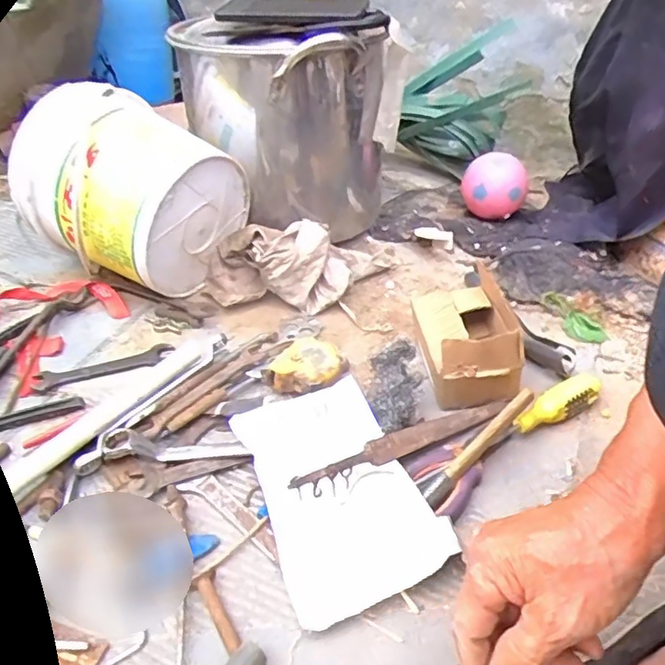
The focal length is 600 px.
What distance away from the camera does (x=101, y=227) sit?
0.60 metres

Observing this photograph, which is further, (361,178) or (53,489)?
(361,178)

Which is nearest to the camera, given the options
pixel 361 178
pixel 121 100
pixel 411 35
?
pixel 121 100

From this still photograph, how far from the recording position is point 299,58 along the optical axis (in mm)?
600

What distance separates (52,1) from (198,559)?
2.345ft

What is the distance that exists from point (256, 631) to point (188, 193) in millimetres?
411

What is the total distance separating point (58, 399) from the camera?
1.859 ft

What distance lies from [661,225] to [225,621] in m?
0.62

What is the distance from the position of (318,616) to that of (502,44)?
2.781ft

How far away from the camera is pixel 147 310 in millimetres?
682

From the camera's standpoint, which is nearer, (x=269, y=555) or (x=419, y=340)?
(x=269, y=555)

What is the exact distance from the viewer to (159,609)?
42.2 centimetres

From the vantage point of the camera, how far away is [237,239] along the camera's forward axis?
0.70 meters

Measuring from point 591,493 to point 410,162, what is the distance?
781 mm

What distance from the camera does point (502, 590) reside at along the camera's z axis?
305 millimetres

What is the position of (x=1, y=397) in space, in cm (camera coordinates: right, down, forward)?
(-31.4, 6.2, 57.0)

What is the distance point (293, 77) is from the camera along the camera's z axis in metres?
0.62

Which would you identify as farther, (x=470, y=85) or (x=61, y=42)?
(x=470, y=85)

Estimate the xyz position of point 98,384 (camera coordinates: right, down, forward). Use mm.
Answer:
(-229, 51, 587)

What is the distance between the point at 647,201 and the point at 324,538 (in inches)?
20.84

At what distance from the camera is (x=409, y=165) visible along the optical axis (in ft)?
3.26

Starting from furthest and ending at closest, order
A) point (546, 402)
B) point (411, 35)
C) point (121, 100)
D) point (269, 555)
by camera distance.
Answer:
1. point (411, 35)
2. point (121, 100)
3. point (546, 402)
4. point (269, 555)

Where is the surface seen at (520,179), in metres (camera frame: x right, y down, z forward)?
(0.264, -0.214, 0.843)
